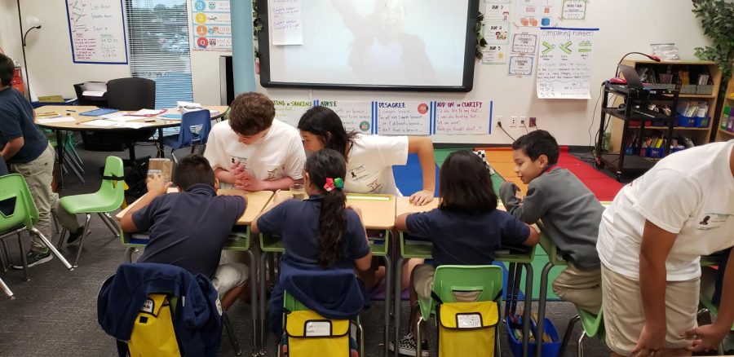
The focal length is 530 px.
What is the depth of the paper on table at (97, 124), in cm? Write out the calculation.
Opposite edges: (80, 123), (117, 125)
Actual size ≈ 30.5 cm
Size in pixels = sqrt((117 - 80)^2 + (125 - 123)^2) = 37 px
Depth = focal length * actual size / size in pixels = 530 * 30.5 / 37 = 436.9 cm
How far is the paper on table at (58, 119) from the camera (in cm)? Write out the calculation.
Opposite edges: (36, 120), (75, 118)
Actual size ≈ 32.3 cm
Size in pixels = sqrt((75 - 36)^2 + (120 - 118)^2) = 39 px
Depth = focal length * actual size / size in pixels = 530 * 32.3 / 39 = 438.9 cm
